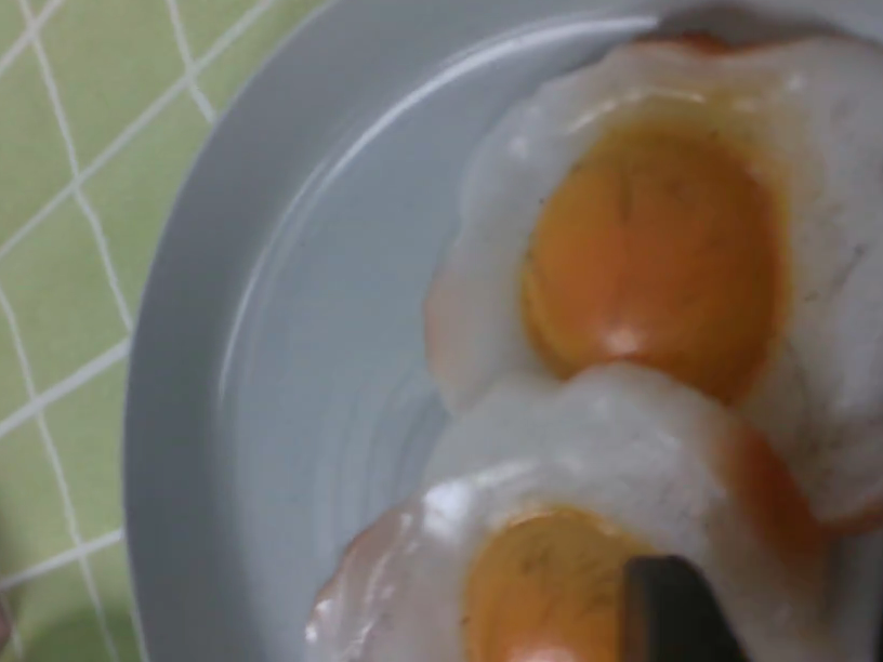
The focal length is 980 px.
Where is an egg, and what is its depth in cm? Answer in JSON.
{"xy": [766, 221], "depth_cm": 11.9}
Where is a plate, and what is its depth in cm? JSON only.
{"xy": [286, 418], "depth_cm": 19.0}
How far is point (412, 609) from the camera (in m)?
0.162
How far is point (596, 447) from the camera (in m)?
0.131
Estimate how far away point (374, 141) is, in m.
0.164
